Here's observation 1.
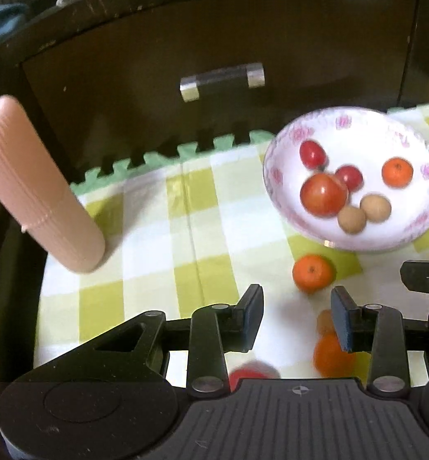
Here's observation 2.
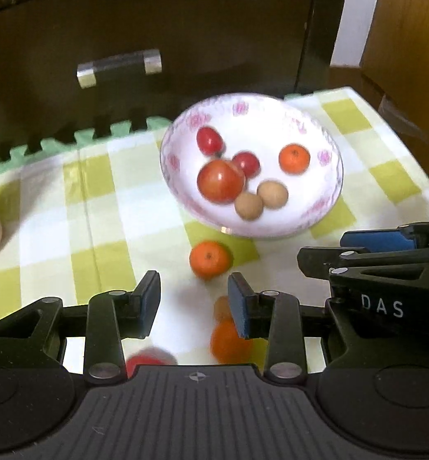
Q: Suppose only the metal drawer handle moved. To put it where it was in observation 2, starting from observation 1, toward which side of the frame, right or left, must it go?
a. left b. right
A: a
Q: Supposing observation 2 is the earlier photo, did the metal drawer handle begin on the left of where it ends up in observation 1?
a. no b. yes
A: b
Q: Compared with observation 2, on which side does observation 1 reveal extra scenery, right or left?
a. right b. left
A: b
